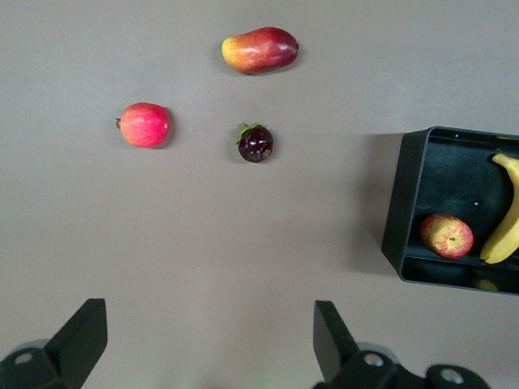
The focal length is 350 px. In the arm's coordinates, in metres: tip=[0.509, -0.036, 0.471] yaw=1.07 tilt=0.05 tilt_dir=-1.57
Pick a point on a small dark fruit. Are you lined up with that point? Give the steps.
Small dark fruit: at (256, 140)
Going straight down, the gripper lands at: (238, 190)
Offset right in the picture ≈ 0.032 m
Offset up in the picture ≈ 0.088 m
Picture right, in the arm's axes = (cos(yaw), sin(yaw)) = (cos(1.07), sin(1.07)) = (0.480, 0.877)
Picture up, in the arm's axes = (-sin(yaw), cos(yaw)) = (-0.877, 0.480)
Move = offset right × picture right + offset up × picture up = 0.032 × (0.480, 0.877) + 0.088 × (-0.877, 0.480) = (-0.062, 0.070) m
New position = tip + move = (0.509, -0.036) + (-0.062, 0.070) = (0.447, 0.034) m
Length of the move = √((-0.062)² + 0.070²) = 0.094 m
Lined up (within 0.02 m)? 0.094 ≥ 0.02, so no
